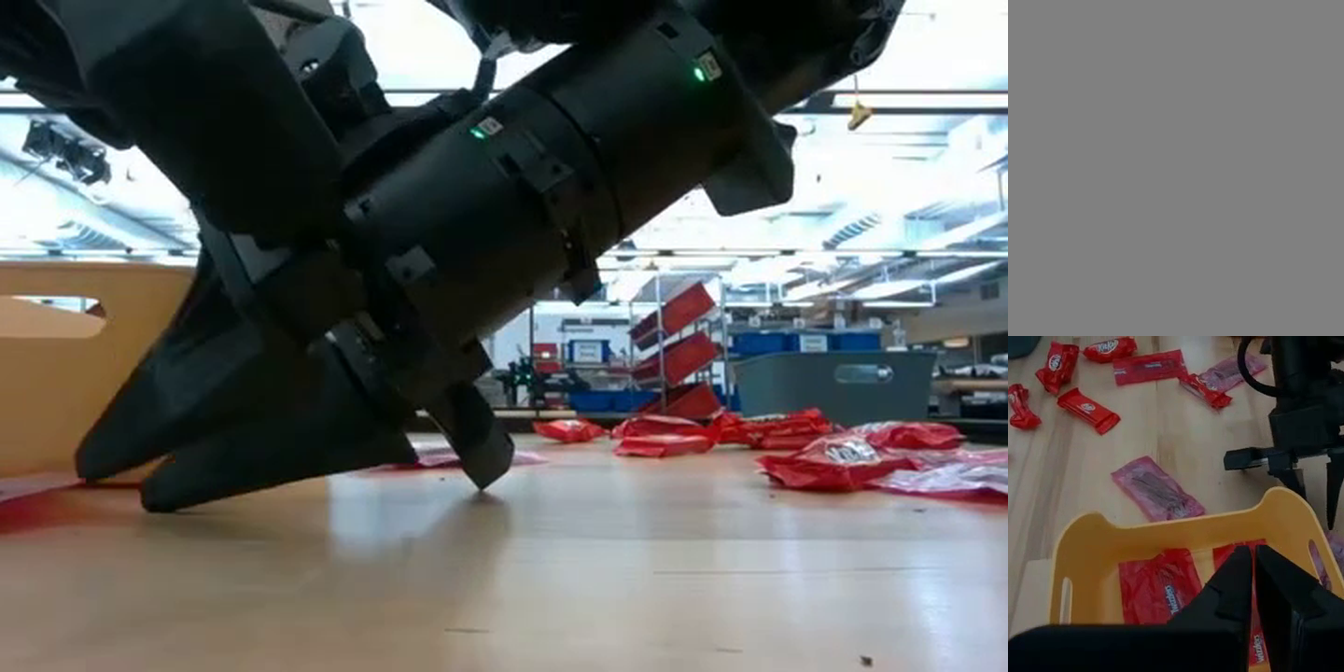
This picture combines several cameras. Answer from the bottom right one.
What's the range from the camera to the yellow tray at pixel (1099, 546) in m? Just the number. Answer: 0.276
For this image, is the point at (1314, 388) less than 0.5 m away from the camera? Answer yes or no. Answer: yes
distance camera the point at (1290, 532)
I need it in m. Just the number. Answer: 0.264
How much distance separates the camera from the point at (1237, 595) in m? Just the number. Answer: 0.066
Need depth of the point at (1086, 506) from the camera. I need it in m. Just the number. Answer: 0.354
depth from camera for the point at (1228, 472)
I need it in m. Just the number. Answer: 0.368
